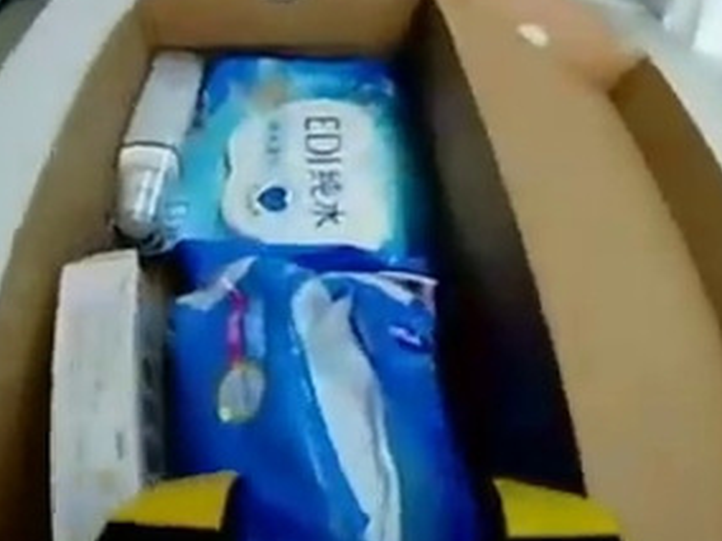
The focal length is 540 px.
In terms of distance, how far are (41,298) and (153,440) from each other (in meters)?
0.064

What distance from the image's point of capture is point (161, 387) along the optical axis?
6.57 inches

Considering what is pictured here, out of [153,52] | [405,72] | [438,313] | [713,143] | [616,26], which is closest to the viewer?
[438,313]

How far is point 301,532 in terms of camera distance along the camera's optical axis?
129mm

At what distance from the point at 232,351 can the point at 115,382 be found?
0.125 ft

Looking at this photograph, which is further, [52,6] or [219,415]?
[52,6]

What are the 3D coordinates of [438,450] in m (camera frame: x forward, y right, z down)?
(0.150, 0.023, 0.053)

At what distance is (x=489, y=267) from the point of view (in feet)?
0.635

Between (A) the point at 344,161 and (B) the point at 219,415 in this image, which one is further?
(A) the point at 344,161

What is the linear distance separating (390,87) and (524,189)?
0.135 meters

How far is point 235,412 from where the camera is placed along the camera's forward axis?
151mm

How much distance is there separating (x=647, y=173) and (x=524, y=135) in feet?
0.393

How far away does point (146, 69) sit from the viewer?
260 millimetres

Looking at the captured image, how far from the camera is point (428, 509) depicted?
0.137 meters

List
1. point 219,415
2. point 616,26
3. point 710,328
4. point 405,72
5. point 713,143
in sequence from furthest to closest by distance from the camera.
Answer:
1. point 616,26
2. point 713,143
3. point 405,72
4. point 710,328
5. point 219,415

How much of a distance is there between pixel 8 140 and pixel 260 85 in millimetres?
178

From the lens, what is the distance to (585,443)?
141 millimetres

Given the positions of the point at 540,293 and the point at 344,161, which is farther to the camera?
the point at 344,161

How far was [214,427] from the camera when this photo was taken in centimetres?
15.0

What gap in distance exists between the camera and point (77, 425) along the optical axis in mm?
137

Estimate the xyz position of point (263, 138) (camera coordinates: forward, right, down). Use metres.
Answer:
(0.273, -0.052, -0.069)

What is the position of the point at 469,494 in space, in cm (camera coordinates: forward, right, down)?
(14.5, 3.1, 6.6)

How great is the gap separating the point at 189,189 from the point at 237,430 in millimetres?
138
